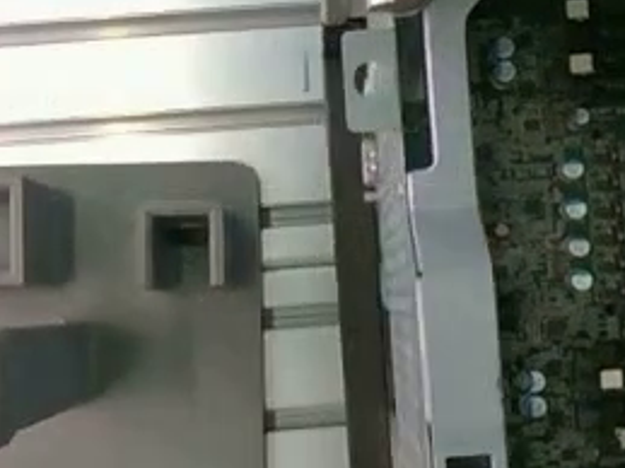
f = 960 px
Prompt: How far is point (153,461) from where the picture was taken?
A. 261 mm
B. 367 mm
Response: B

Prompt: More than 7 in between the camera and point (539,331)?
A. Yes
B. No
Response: A

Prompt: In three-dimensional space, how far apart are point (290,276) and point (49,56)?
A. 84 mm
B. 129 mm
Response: B

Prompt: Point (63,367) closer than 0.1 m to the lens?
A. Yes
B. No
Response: B

